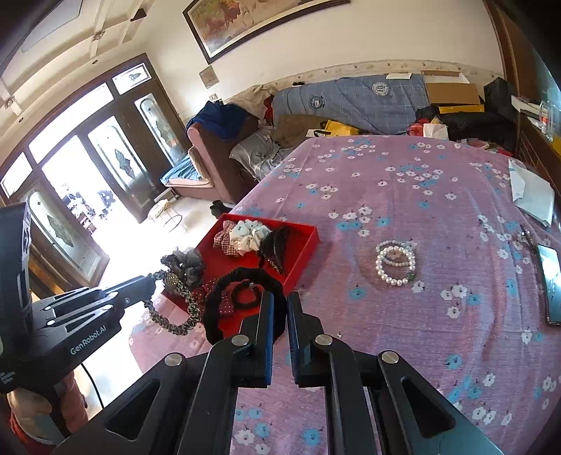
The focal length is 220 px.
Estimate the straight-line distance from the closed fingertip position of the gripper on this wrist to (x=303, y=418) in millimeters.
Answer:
195

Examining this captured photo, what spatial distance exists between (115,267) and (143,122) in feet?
7.736

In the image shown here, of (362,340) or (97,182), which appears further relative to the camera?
(97,182)

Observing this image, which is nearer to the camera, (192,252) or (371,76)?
(192,252)

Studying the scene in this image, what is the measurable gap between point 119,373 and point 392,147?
2.250 metres

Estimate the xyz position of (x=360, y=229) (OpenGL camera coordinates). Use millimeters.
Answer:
(153, 22, -377)

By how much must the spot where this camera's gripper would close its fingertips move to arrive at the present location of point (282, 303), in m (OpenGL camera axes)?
(0.002, 0.000, 0.004)

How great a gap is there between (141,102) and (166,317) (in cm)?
382.6

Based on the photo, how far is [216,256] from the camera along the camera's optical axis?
449mm

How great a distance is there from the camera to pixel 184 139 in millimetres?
3327

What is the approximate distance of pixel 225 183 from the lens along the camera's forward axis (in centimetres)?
196.5

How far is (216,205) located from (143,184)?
2003 mm

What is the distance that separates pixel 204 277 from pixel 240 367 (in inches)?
14.72

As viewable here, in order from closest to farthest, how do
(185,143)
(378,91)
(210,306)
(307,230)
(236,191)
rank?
1. (210,306)
2. (307,230)
3. (378,91)
4. (236,191)
5. (185,143)

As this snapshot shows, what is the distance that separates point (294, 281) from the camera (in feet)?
1.108

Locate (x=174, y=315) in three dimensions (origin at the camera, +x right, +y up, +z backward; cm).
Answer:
(-20.7, -15.0, -38.2)

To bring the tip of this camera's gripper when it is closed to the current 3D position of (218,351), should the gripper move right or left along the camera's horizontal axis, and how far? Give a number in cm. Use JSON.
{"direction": "left", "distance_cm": 2.3}

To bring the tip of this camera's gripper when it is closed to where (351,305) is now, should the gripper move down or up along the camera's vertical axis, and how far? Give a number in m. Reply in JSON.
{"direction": "down", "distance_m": 0.056}

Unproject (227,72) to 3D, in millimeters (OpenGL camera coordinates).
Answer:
(-620, 2098, -2002)

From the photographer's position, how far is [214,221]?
2.149 meters

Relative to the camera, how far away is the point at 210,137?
1650 mm

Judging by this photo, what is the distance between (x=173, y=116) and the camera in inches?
118.40

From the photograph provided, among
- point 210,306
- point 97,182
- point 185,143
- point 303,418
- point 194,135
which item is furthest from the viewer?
point 185,143

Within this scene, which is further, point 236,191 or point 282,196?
point 236,191

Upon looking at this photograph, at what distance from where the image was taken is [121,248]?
8.938 ft

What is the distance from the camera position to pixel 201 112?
5.189ft

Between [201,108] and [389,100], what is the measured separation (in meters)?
2.770
